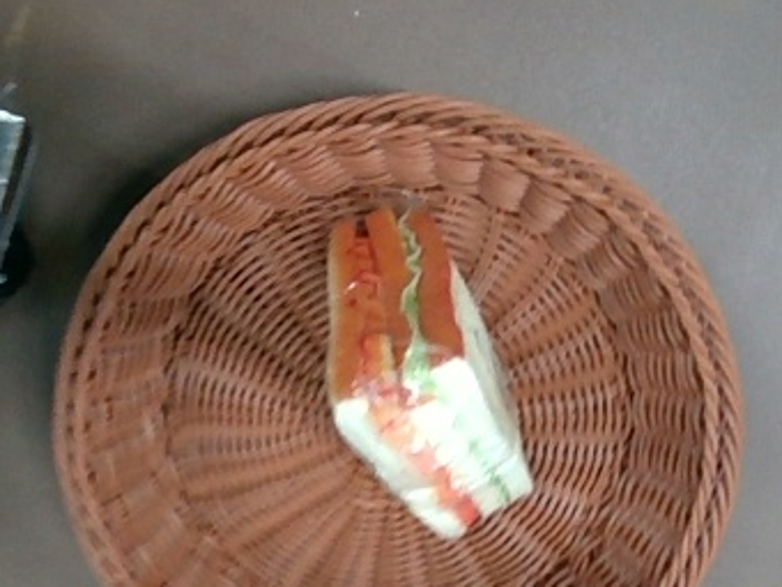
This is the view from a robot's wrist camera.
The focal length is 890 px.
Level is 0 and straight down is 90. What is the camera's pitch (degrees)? 79°.
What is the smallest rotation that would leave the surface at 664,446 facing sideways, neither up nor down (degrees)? 25°.
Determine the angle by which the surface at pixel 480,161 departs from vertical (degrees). 26°.
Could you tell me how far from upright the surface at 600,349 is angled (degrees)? 77°.
